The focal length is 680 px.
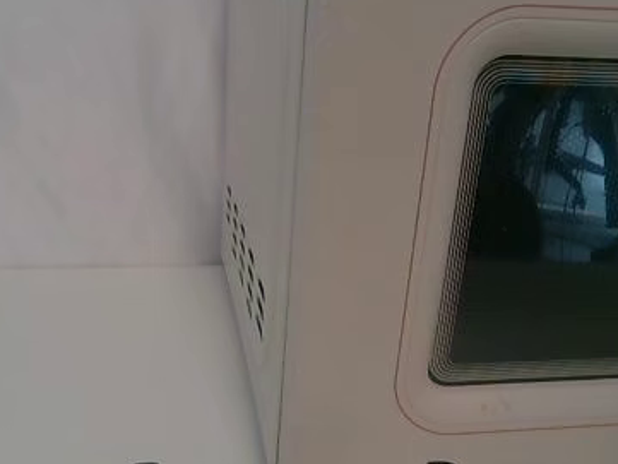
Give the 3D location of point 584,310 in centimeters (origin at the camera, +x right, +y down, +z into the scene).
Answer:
(10.7, 3.1, 27.3)

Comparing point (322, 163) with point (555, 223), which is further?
point (555, 223)

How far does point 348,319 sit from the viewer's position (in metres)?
0.247

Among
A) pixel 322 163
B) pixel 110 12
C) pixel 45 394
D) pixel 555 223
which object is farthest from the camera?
pixel 110 12

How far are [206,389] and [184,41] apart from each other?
25.3 centimetres

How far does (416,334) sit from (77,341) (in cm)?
25.8

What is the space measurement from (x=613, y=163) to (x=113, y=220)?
38.6 cm

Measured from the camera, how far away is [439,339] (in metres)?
0.261

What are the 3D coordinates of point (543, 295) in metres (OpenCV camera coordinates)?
(0.089, 0.024, 0.266)

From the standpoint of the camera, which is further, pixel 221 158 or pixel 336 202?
pixel 221 158

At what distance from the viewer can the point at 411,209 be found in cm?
23.5

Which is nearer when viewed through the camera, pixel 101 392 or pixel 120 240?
pixel 101 392

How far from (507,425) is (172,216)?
0.338 meters

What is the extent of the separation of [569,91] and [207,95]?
1.065 ft

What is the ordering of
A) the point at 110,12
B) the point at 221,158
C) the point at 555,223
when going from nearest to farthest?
the point at 555,223
the point at 110,12
the point at 221,158

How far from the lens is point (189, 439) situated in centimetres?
34.9

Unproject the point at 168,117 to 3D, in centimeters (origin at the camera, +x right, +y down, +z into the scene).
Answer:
(-10.7, -8.7, 51.1)

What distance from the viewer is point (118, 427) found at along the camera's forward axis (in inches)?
13.82

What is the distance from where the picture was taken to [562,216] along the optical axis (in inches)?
10.07

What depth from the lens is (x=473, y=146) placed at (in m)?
0.234

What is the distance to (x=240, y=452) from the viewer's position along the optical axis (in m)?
0.341

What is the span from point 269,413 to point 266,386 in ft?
0.053

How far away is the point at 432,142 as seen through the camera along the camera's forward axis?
0.749ft
